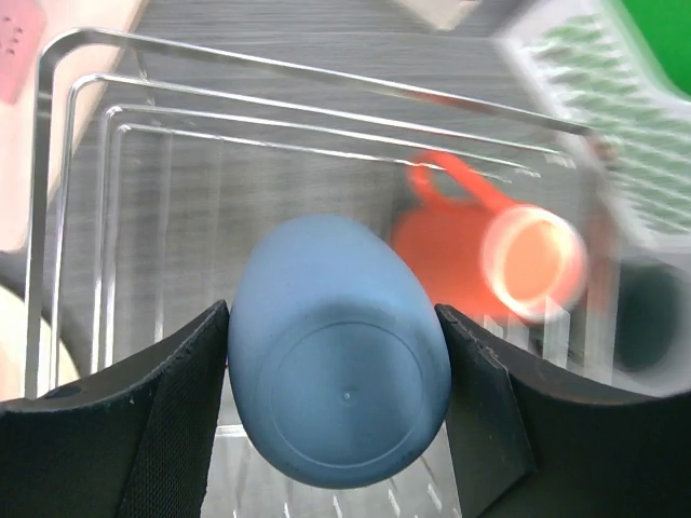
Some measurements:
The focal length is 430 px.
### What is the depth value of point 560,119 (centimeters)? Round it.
Around 37 centimeters.

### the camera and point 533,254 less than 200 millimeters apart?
no

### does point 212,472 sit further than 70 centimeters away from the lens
no

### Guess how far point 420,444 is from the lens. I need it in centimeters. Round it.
11 centimeters from the camera.

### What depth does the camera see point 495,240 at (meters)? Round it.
0.23 meters from the camera.

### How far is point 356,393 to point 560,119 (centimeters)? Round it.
About 36 centimeters apart.

